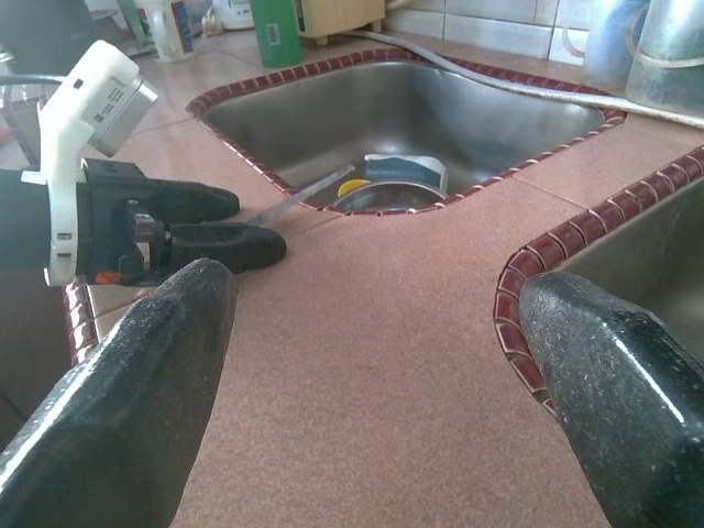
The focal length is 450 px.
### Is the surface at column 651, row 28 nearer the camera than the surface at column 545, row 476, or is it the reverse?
The surface at column 545, row 476.

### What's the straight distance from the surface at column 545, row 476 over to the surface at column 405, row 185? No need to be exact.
333 mm.

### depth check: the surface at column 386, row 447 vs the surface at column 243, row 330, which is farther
The surface at column 243, row 330.

